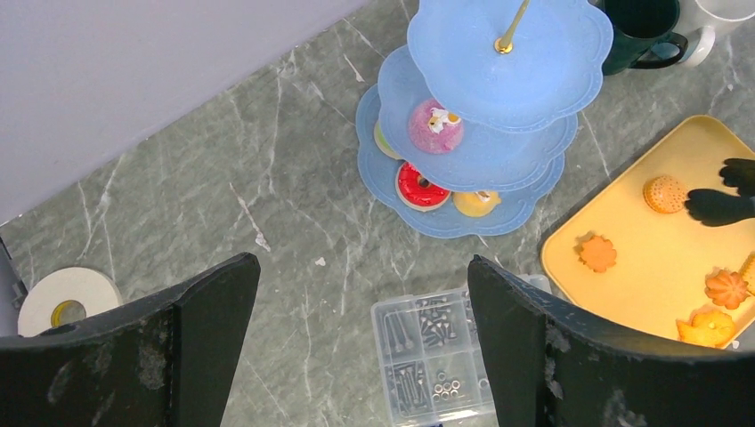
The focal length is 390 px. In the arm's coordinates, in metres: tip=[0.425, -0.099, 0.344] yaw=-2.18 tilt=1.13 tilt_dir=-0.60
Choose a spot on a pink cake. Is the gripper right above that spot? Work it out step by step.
Pink cake: at (436, 126)
Going straight down, the gripper lands at: (377, 294)
Gap right in the image ≈ 0.057 m
Gap up in the image ≈ 0.148 m
Image right, in the arm's axes = (cos(yaw), sin(yaw)) = (cos(-2.18), sin(-2.18)) = (-0.572, -0.820)
Image up, in the arm's axes = (-sin(yaw), cos(yaw)) = (0.820, -0.572)
Move = gap right * image right + gap up * image up = 0.057 * (-0.572, -0.820) + 0.148 * (0.820, -0.572) = (0.089, -0.131) m
Target = tip + move = (0.425, -0.099) + (0.089, -0.131) = (0.514, -0.230) m
Distance to move = sqrt(0.089^2 + (-0.131)^2) = 0.158 m
Lined up (within 0.02 m)? 0.158 >= 0.02, so no
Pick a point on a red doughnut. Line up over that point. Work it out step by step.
Red doughnut: at (423, 196)
Going straight down, the gripper lands at: (377, 294)
Gap right in the image ≈ 0.054 m
Gap up in the image ≈ 0.113 m
Image right, in the arm's axes = (cos(yaw), sin(yaw)) = (cos(-2.18), sin(-2.18)) = (-0.572, -0.820)
Image up, in the arm's axes = (-sin(yaw), cos(yaw)) = (0.820, -0.572)
Move = gap right * image right + gap up * image up = 0.054 * (-0.572, -0.820) + 0.113 * (0.820, -0.572) = (0.062, -0.109) m
Target = tip + move = (0.425, -0.099) + (0.062, -0.109) = (0.487, -0.208) m
Distance to move = sqrt(0.062^2 + (-0.109)^2) = 0.125 m
Lined up already (within 0.02 m)? 0.125 >= 0.02, so no
